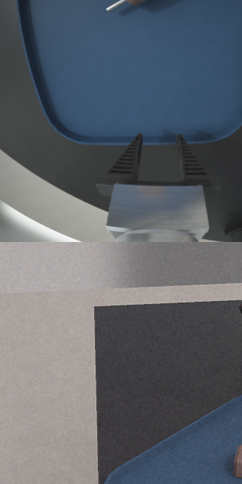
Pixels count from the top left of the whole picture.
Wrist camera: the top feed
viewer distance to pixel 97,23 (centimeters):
13
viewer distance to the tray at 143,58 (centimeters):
14
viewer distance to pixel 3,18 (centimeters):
14
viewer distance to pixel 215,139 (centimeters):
16
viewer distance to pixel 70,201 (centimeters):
206
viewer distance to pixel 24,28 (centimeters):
14
